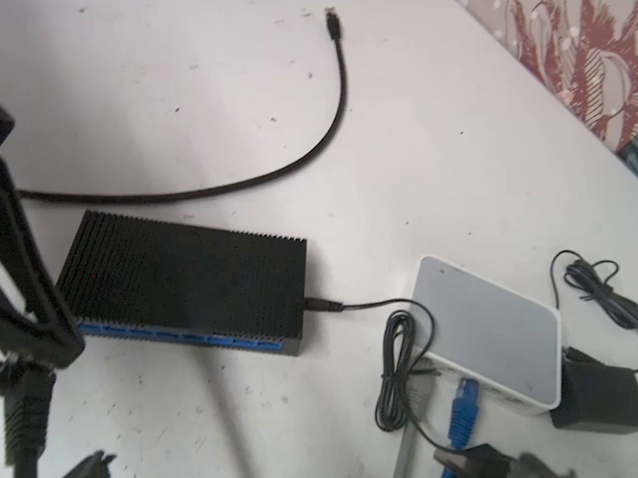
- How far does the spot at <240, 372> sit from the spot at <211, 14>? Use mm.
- 351 mm
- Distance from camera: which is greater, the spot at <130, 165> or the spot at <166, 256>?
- the spot at <130, 165>
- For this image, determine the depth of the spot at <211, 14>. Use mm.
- 421 mm
